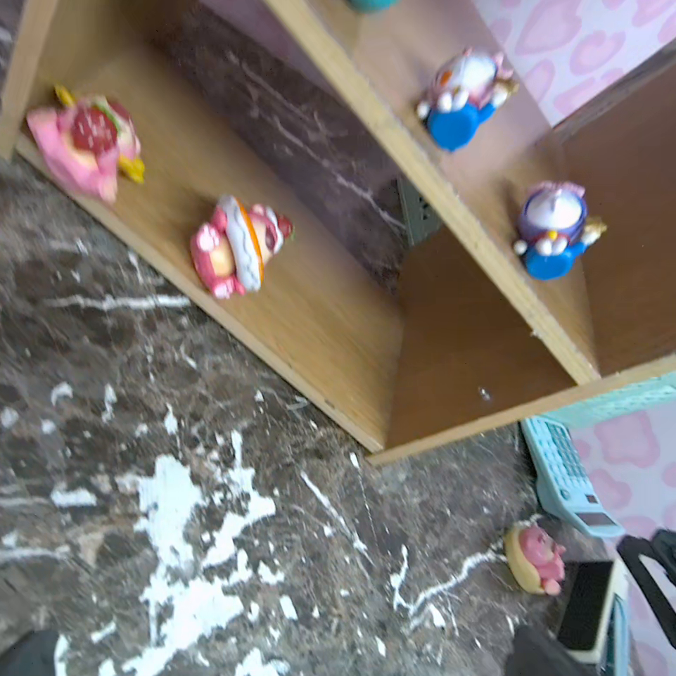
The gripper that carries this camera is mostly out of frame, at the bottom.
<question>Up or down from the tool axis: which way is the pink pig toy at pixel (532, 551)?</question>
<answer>Down.</answer>
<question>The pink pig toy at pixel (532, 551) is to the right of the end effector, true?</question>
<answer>Yes.</answer>
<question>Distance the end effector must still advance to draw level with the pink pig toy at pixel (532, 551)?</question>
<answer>Roughly 27.3 centimeters.</answer>
